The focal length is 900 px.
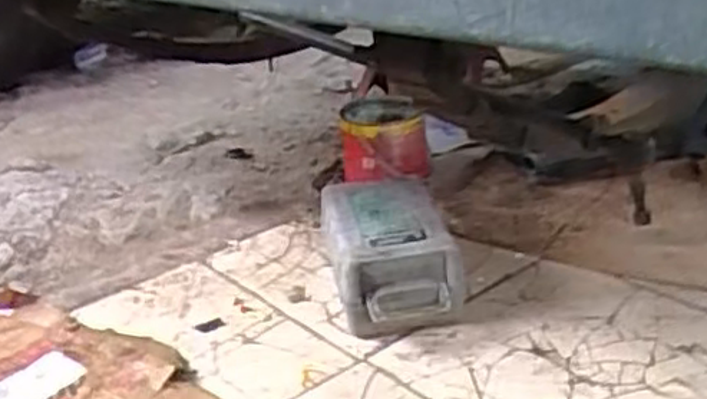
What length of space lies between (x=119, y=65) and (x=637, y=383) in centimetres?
150.9

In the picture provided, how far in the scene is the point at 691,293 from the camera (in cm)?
117.0

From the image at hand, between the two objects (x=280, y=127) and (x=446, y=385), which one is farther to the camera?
(x=280, y=127)

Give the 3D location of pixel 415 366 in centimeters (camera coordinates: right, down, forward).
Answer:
(7.7, 20.9, 112.8)

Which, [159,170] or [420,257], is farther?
[159,170]

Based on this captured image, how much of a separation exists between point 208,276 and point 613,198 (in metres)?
0.629

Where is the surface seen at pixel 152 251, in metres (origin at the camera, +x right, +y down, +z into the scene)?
(-0.307, 0.080, 1.392)

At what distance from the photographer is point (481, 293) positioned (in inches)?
48.11

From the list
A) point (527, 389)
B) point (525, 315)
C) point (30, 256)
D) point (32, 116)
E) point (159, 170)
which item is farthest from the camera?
point (32, 116)

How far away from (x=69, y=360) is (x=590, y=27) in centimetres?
83.5

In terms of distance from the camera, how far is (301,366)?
3.747ft

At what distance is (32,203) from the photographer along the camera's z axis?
1.524 meters

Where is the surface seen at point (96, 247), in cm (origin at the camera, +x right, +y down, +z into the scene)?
(-39.6, 7.4, 140.8)

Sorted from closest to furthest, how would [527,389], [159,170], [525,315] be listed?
[527,389] < [525,315] < [159,170]

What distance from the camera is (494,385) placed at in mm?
1076

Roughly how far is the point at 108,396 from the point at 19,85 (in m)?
1.130

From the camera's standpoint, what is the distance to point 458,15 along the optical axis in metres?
0.626

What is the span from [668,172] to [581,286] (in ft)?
1.047

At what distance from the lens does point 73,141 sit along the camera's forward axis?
1858 mm

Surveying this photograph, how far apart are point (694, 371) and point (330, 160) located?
30.35 inches

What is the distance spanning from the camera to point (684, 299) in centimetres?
116.6

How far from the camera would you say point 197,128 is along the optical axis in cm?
175.4
